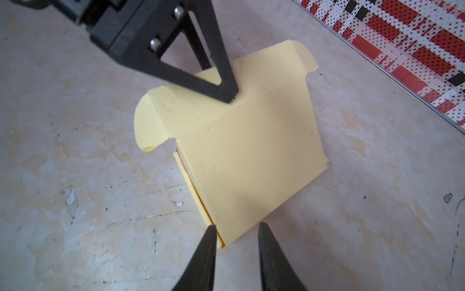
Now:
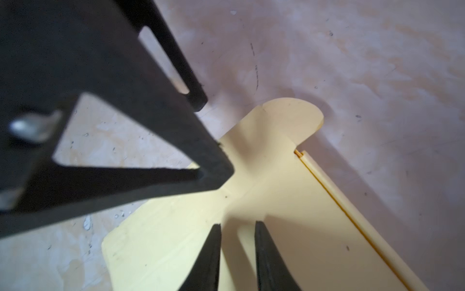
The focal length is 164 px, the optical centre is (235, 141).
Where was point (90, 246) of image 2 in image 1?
[73, 217]
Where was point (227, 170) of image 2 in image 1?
moved
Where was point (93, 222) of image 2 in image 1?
[78, 197]
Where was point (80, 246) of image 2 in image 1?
[61, 220]
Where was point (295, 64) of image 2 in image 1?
hidden
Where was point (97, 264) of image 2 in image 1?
[81, 231]
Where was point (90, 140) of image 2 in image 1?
[79, 133]
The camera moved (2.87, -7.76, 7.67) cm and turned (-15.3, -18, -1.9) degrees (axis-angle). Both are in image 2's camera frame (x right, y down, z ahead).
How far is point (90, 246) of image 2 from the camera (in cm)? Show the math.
Same point in image 1: (73, 217)
Lens distortion: small, but non-square pixels can throw off triangulation
Estimated depth ~ 15.6 cm
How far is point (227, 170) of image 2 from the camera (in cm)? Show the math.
Same point in image 1: it moved, so can't triangulate
Estimated depth ~ 7.5 cm
